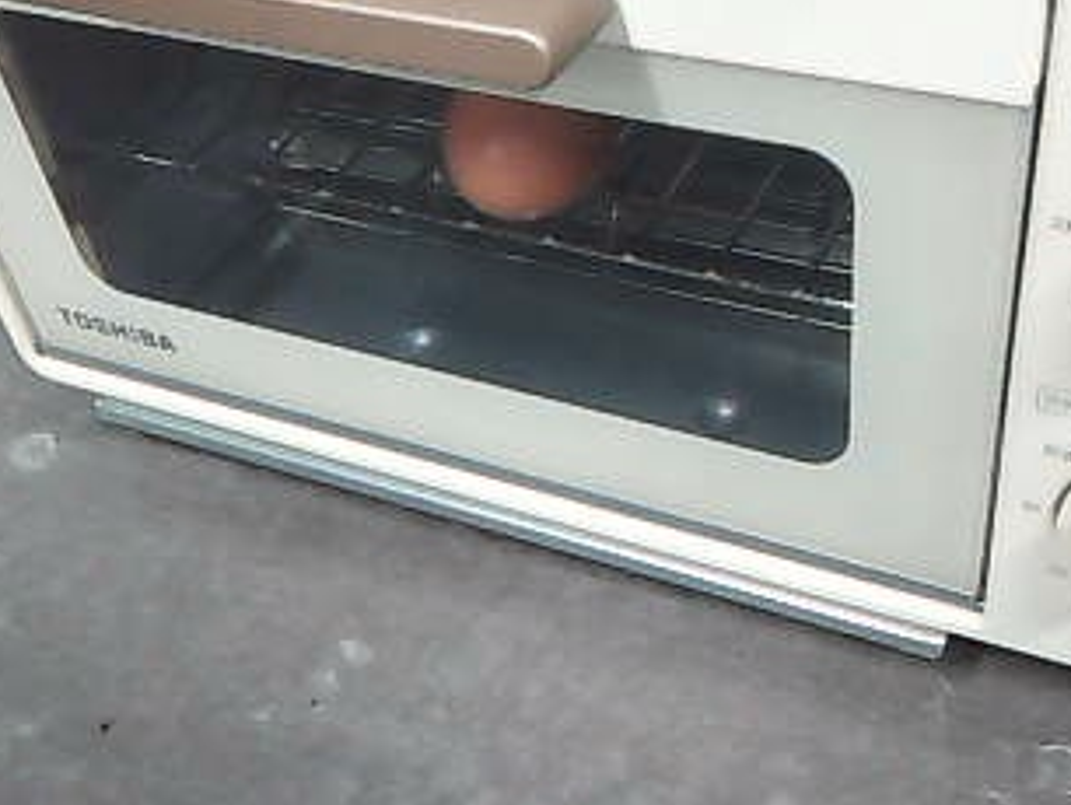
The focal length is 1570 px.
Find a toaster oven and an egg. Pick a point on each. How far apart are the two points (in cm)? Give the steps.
Toaster oven: at (827, 148), depth ≈ 30.1 cm
Egg: at (523, 159), depth ≈ 38.7 cm
Difference across the image ≈ 6.3 cm
Depth difference = 38.7 - 30.1 = 8.6 cm
Straight-line distance = sqrt(difference across the image^2 + depth difference^2) = sqrt(6.3^2 + 8.6^2) = 10.7 cm
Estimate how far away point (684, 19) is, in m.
0.29
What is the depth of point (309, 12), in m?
0.30
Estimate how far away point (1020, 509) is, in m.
0.34
